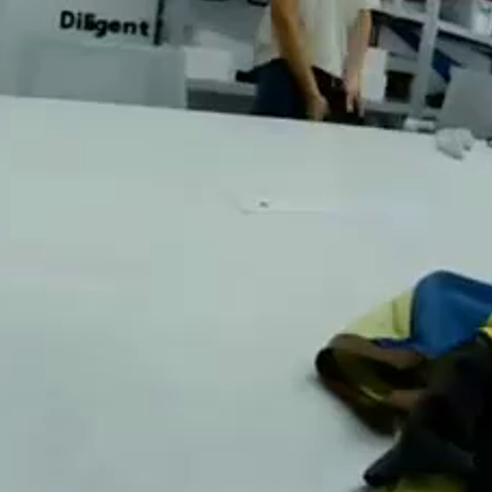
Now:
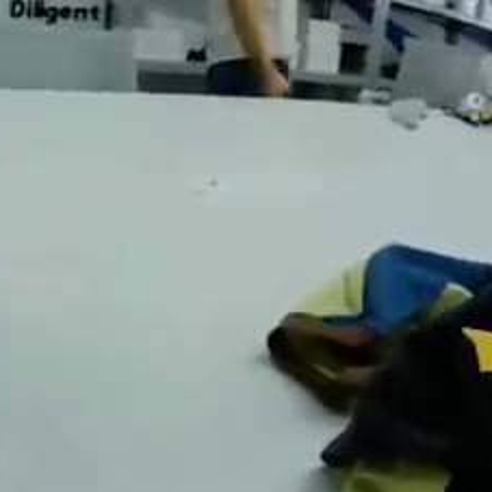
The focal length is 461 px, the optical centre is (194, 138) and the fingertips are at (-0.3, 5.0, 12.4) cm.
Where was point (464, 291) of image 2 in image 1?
out of view
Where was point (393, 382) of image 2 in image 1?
[439, 405]
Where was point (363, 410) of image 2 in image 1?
[409, 434]
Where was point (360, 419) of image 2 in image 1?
[407, 442]
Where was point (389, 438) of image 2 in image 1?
[434, 459]
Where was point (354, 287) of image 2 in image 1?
[402, 313]
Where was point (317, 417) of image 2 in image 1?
[362, 438]
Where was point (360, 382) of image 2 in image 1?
[407, 406]
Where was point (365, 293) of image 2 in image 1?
[412, 319]
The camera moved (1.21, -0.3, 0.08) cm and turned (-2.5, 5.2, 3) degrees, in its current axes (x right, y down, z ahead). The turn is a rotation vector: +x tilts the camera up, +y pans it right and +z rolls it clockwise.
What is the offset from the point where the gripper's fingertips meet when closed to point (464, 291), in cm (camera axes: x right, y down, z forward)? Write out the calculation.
In image 1: out of view, so can't triangulate
Estimated depth: about 27.3 cm
Right of the camera: about 19.2 cm
Down from the camera: about 10.8 cm
From the fingertips = (right, down, depth) - fingertips = (19.2, 10.8, 27.3) - (-0.3, 5.0, 12.4) = (19.5, 5.8, 14.9) cm
Between the fingers? no
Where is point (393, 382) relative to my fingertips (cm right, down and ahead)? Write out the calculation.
In image 1: (439, 405)
Lens distortion: too large to triangulate
Estimated depth: about 16.6 cm
Right of the camera: about 8.6 cm
Down from the camera: about 10.6 cm
From the fingertips = (right, down, depth) - fingertips = (8.6, 10.6, 16.6) - (-0.3, 5.0, 12.4) = (8.9, 5.6, 4.2) cm
Between the fingers? no
